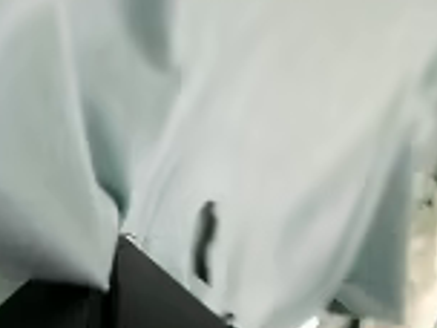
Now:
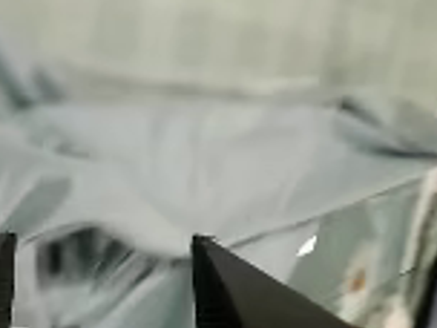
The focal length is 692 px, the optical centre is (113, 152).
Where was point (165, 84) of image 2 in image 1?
out of view
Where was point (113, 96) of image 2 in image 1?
out of view
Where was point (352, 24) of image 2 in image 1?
out of view
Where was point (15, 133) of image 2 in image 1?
out of view
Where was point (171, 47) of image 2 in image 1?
out of view
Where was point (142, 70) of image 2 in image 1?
out of view
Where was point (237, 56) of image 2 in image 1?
out of view
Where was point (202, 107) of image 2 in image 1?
out of view
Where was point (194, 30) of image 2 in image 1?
out of view
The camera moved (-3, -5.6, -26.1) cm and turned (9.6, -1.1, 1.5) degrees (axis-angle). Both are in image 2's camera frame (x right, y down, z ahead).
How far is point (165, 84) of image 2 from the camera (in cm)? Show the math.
Match in image 1: out of view, so can't triangulate
Depth ≈ 45.3 cm
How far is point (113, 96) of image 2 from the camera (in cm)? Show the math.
Match in image 1: out of view, so can't triangulate
Depth ≈ 41.7 cm
